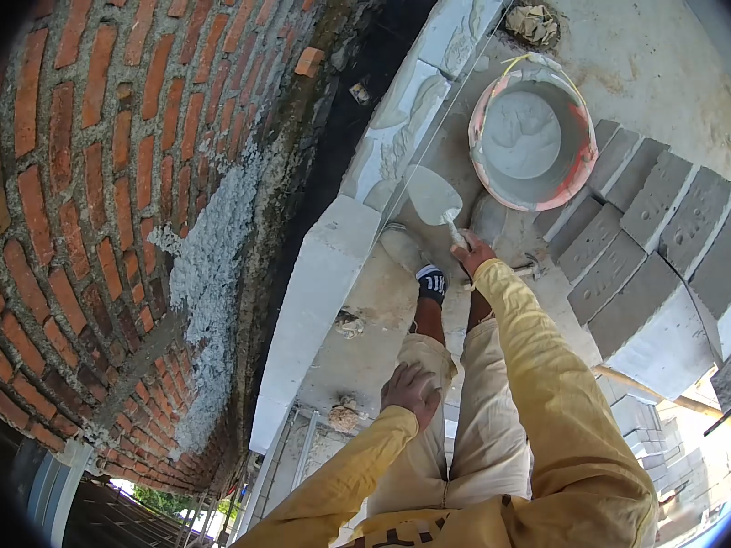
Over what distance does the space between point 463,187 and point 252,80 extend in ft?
2.132

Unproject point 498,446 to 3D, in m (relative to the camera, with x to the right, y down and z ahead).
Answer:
(0.240, 0.323, 0.404)

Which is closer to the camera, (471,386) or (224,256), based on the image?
(471,386)

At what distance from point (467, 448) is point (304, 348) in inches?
15.21

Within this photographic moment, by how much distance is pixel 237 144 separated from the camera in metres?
0.719

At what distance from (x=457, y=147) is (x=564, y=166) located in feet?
0.908

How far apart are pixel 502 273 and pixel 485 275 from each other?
0.111 feet

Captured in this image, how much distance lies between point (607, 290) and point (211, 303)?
1291mm

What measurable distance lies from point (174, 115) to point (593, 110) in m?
1.023

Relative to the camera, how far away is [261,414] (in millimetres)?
852

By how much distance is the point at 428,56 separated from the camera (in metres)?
0.377

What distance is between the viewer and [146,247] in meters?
0.519

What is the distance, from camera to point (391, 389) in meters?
0.518

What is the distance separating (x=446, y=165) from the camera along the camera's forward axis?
2.177 ft

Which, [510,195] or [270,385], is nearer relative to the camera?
[510,195]

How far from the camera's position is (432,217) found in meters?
0.579

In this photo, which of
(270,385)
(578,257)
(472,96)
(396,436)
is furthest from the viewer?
(270,385)

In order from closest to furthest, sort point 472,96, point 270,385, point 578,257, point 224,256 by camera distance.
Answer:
1. point 578,257
2. point 472,96
3. point 270,385
4. point 224,256

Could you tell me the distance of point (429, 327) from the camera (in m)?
0.661

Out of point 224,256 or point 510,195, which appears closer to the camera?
point 510,195

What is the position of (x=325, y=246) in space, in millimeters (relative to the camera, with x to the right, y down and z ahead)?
(-59, -41, 409)

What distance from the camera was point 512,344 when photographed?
360 millimetres

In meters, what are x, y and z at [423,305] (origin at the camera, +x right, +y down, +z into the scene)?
(0.151, 0.082, 0.722)
